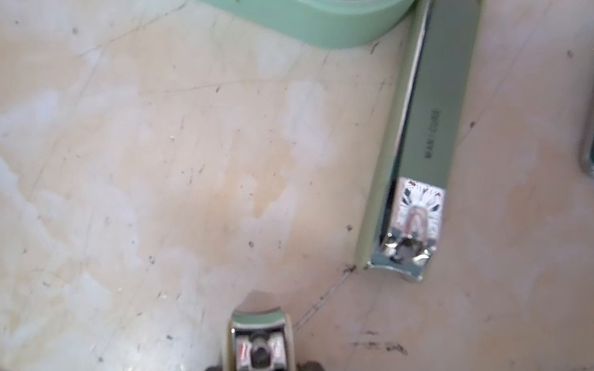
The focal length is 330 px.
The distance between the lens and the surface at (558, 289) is 4.1 in.
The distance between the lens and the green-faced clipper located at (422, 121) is 3.7 in.
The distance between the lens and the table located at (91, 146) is 3.8 in.
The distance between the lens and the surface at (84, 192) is 3.7 in.
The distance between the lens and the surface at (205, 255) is 3.8 in.
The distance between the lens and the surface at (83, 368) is 3.5 in.
